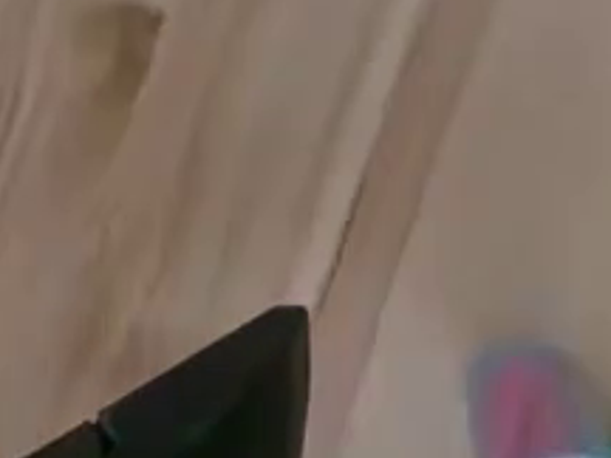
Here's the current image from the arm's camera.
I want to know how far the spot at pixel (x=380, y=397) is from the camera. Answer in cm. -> The camera is separated from the spot at pixel (x=380, y=397) by 19.0 centimeters.
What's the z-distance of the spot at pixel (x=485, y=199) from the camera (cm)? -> The estimated depth of the spot at pixel (x=485, y=199) from the camera is 17.8 centimeters.
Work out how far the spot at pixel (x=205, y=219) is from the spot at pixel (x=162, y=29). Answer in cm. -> The straight-line distance between the spot at pixel (x=205, y=219) and the spot at pixel (x=162, y=29) is 3.7 centimeters.
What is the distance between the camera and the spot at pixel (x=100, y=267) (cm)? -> The distance from the camera to the spot at pixel (x=100, y=267) comes out to 18.9 centimeters.
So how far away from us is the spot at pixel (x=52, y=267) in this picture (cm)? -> The spot at pixel (x=52, y=267) has a depth from the camera of 19.1 centimeters.
